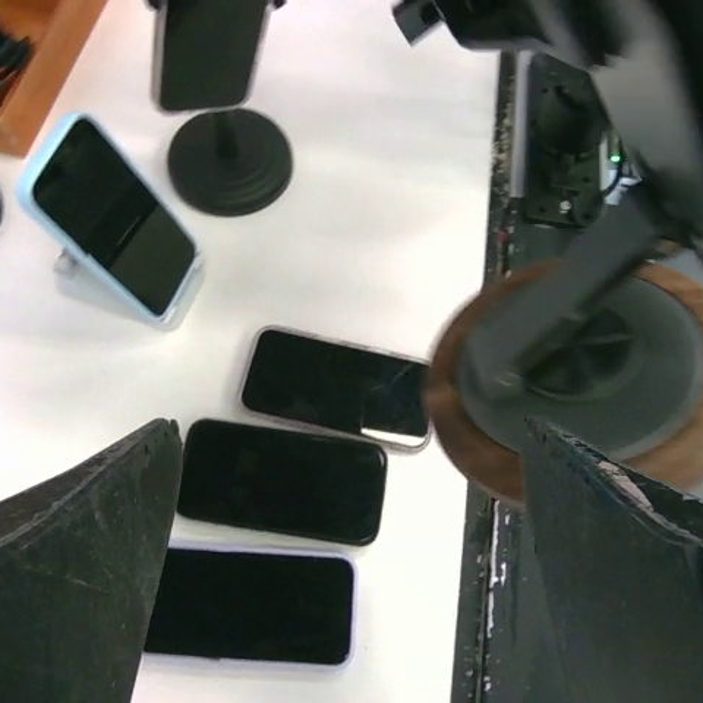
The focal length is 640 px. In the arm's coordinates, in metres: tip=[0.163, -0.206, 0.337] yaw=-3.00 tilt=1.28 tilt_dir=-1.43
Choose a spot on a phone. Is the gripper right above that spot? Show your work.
Phone: at (284, 482)
Going straight down, the gripper lands at: (352, 558)
Error right in the image ~ -0.049 m
Error up in the image ~ 0.052 m
Image right, in the arm's axes = (cos(yaw), sin(yaw)) = (cos(-3.00), sin(-3.00)) = (-0.990, -0.141)
Image up, in the arm's axes = (-sin(yaw), cos(yaw)) = (0.141, -0.990)
Move = error right * image right + error up * image up = -0.049 * (-0.990, -0.141) + 0.052 * (0.141, -0.990) = (0.056, -0.045) m
Target = tip + move = (0.163, -0.206) + (0.056, -0.045) = (0.219, -0.251) m
Length of the move = sqrt(0.056**2 + (-0.045)**2) = 0.072 m
Lined up (within 0.02 m)? 0.072 >= 0.02, so no
